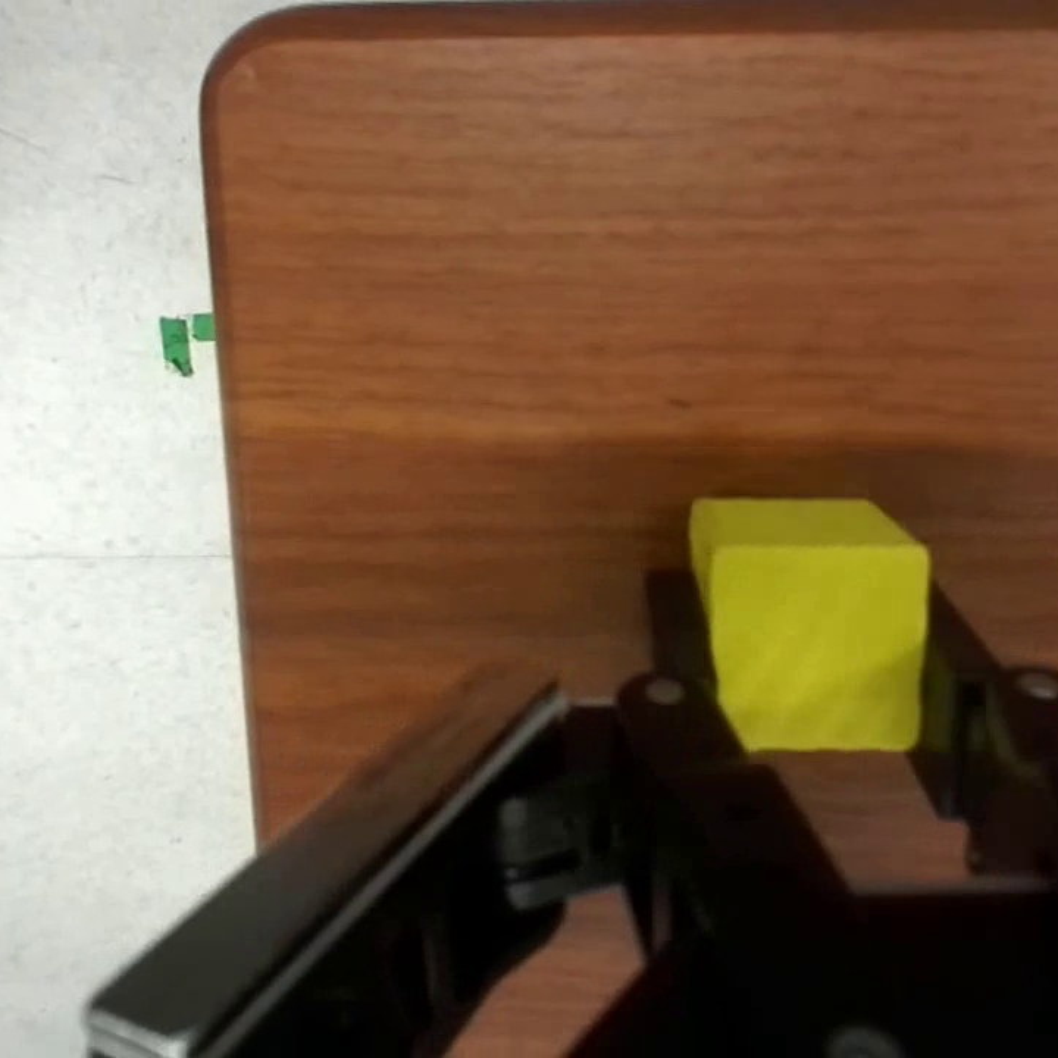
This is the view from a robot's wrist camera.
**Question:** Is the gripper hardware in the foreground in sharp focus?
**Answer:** No, the dark gripper parts near the camera look soft and blurry.

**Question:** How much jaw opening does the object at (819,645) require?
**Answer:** About 2.9 cm.

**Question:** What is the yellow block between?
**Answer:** the gripper's two fingers

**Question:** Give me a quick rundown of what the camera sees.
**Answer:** A dark gripper reaches in from the bottom with a yellow block between its fingers, above a brown wood-grain surface with a rounded corner. A pale speckled floor shows along the left, with small bits of green tape on it.

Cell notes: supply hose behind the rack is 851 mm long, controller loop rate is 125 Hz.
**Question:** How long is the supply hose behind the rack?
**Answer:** 851 mm

